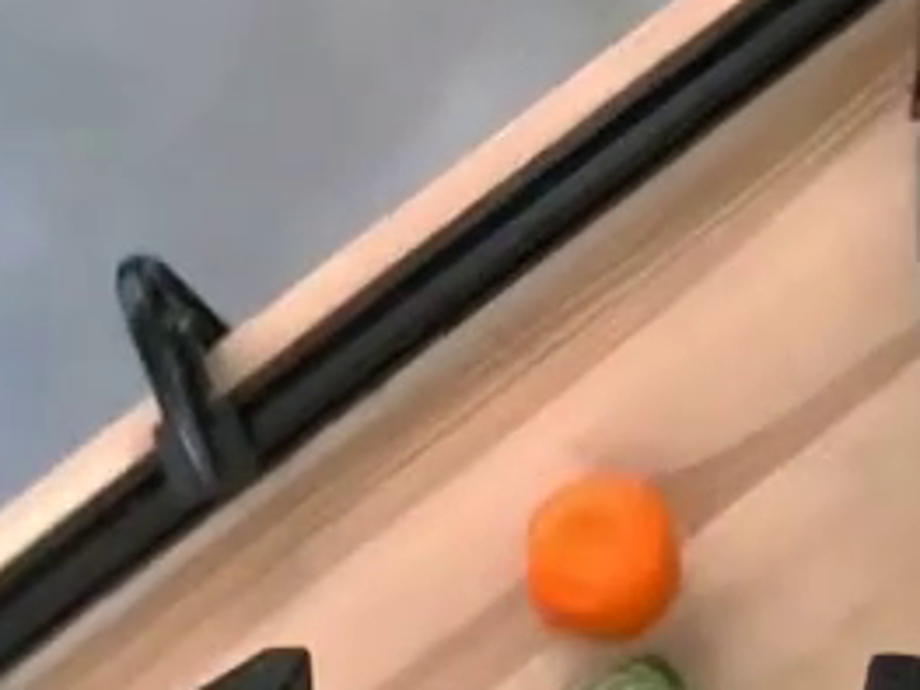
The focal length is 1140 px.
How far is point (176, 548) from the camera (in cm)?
34.2
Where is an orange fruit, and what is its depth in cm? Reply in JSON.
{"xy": [606, 534], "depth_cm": 29.3}
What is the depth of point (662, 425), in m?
0.33
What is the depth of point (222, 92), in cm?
142.1
